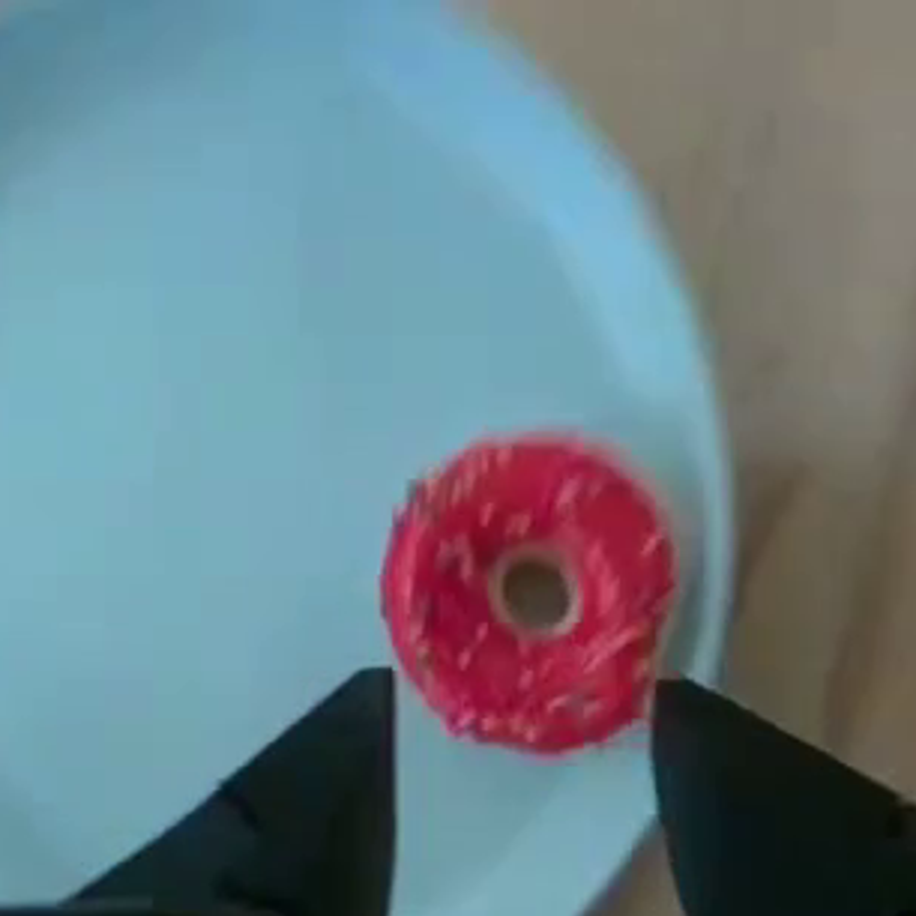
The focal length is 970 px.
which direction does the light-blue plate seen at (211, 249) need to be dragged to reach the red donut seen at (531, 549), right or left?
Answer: Right
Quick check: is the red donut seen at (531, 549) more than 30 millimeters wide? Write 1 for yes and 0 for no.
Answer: 1
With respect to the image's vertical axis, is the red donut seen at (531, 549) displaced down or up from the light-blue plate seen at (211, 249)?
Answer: Down
